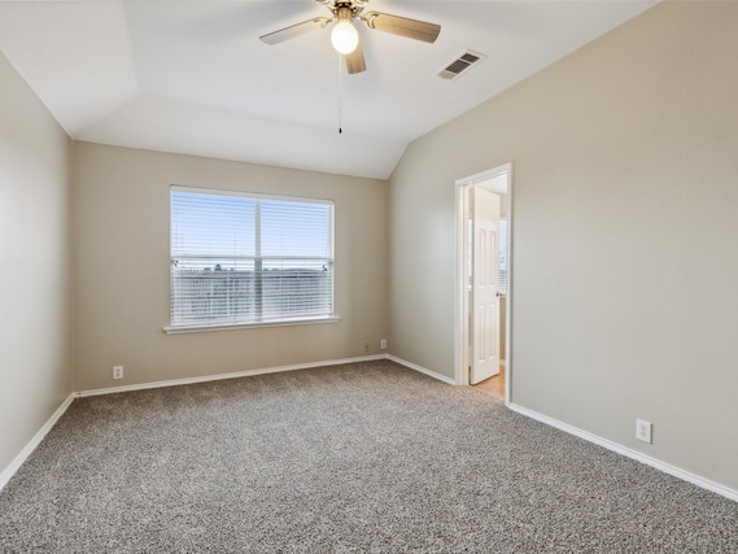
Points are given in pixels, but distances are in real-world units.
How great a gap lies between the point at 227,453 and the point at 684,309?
3.00 meters

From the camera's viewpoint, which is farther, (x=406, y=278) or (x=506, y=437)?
(x=406, y=278)

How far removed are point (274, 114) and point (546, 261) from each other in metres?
2.94

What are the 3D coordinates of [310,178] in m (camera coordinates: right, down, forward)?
(-0.72, -1.23, 4.78)

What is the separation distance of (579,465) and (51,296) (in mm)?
4081

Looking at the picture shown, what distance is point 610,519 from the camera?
183 centimetres

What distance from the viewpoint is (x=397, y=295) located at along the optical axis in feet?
16.5

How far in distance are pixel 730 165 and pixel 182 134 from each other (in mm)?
4338

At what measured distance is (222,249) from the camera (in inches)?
172

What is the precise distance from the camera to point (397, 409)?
3370mm

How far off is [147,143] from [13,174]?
1657 millimetres

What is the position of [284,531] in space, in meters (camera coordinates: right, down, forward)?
(-0.39, 1.19, 1.80)

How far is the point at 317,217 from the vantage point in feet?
16.0

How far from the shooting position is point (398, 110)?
12.4 feet

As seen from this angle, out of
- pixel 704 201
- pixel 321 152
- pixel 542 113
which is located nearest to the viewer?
pixel 704 201

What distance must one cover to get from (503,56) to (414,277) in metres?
2.54

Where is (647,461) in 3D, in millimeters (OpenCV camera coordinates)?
(1750, 1153, 2339)

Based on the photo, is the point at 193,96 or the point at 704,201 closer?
the point at 704,201

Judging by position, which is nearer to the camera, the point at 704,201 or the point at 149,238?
the point at 704,201

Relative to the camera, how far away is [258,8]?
7.58 ft

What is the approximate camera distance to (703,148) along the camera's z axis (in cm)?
208

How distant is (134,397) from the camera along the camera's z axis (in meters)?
3.73

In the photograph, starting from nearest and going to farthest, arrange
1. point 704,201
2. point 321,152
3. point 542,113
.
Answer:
point 704,201 < point 542,113 < point 321,152
